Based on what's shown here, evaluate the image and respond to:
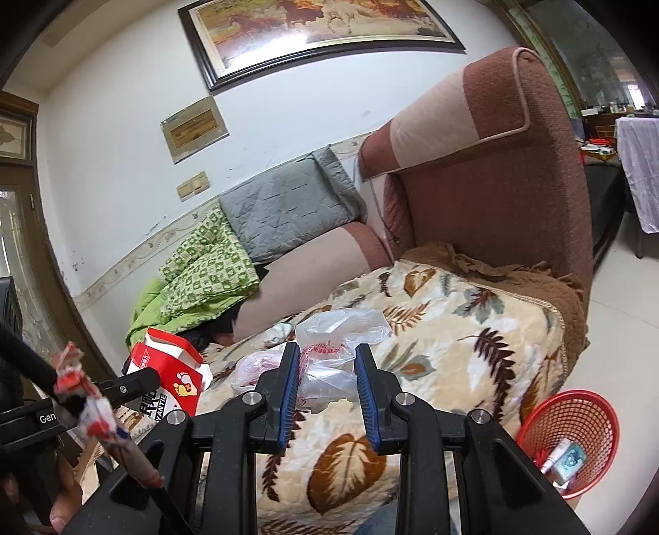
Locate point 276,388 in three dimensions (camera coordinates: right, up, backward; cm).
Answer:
(-1.8, -3.8, -8.7)

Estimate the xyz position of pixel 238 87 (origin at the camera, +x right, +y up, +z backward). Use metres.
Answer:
(-0.461, 1.051, -0.981)

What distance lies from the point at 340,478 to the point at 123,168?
158.8cm

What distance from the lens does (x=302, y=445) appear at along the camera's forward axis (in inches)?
13.95

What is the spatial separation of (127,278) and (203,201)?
613 millimetres

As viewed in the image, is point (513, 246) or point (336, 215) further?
point (336, 215)

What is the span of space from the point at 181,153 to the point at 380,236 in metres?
1.079

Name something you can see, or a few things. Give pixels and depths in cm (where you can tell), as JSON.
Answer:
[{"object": "red mesh plastic basket", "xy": [572, 416]}, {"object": "brown sofa", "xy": [494, 197], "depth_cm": 51.8}, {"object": "white wall", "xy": [123, 123]}, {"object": "crinkled clear plastic bag", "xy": [333, 350]}, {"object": "framed painting", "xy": [321, 29]}]

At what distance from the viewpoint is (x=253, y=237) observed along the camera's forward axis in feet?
3.293

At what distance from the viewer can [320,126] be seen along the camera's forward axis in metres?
1.130

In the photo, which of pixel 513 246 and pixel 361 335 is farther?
pixel 513 246

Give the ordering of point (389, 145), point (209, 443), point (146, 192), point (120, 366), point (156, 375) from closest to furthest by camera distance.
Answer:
point (209, 443)
point (156, 375)
point (389, 145)
point (146, 192)
point (120, 366)

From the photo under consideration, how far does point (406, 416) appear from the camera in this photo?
0.072m

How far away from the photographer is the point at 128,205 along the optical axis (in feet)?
3.284

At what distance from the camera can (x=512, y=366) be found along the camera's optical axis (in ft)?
1.025

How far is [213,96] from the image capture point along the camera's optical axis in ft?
3.166

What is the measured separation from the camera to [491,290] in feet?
1.602

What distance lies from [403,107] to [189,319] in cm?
158.0
